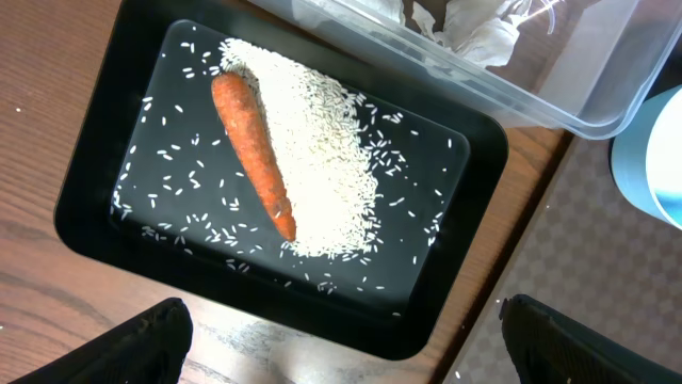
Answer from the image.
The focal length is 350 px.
- length (the carrot): 131 mm
- the carrot grip opening: 24 mm
